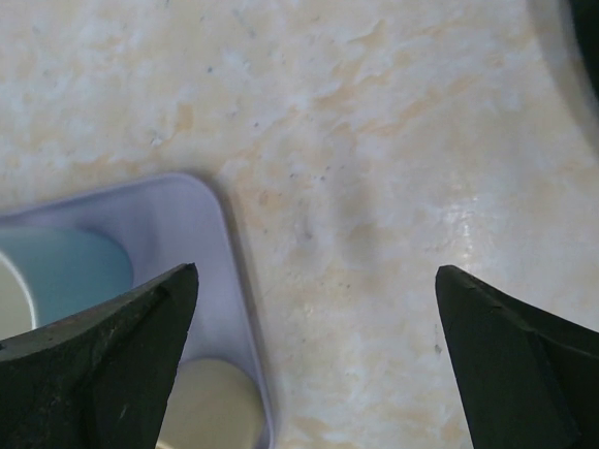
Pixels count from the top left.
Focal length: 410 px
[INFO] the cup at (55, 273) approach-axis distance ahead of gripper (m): 0.032
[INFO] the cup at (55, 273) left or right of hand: left
